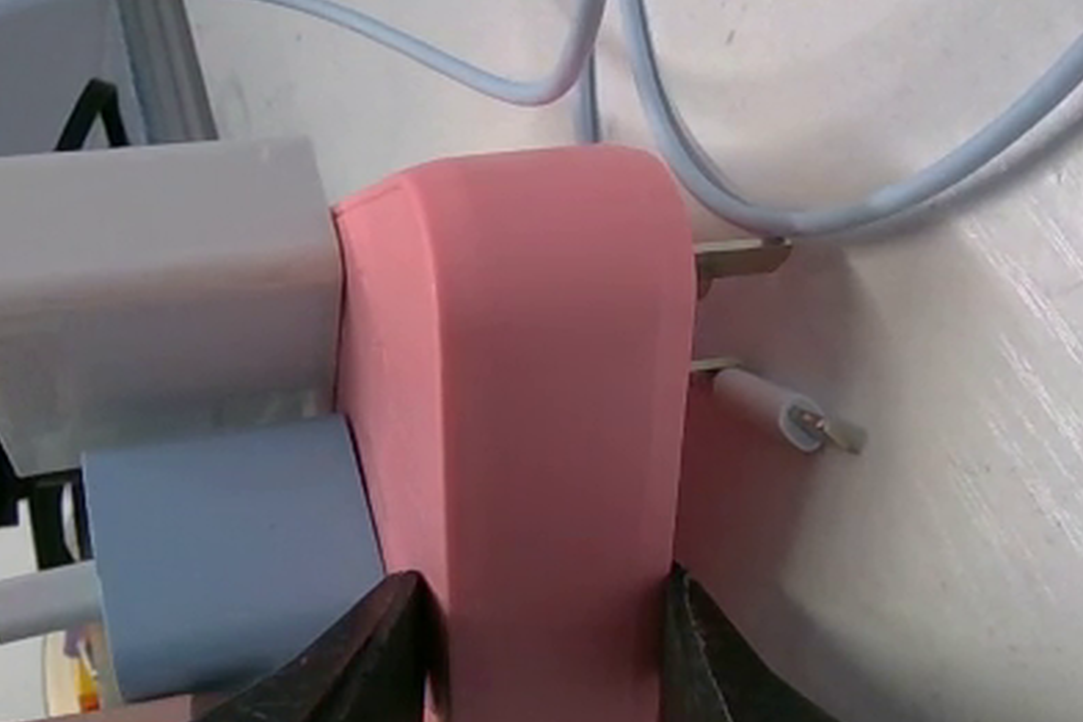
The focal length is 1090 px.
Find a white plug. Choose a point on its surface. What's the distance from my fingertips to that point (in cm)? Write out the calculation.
Where the fingertips would meet: at (542, 600), depth ≈ 14.9 cm
White plug: at (133, 293), depth ≈ 15.3 cm
Ahead = object depth − fingertip depth = 15.3 − 14.9 = 0.4 cm
Right of the fingertips ≈ -5.8 cm
Down from the fingertips ≈ -4.3 cm
Total distance = √(ahead² + right² + down²) = √(0.4² + (-5.8)² + (-4.3)²) = 7.2 cm
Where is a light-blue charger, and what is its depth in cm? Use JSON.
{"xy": [216, 558], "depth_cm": 17.0}
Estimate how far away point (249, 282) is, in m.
0.158
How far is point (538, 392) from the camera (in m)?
0.119
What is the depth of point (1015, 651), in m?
0.115
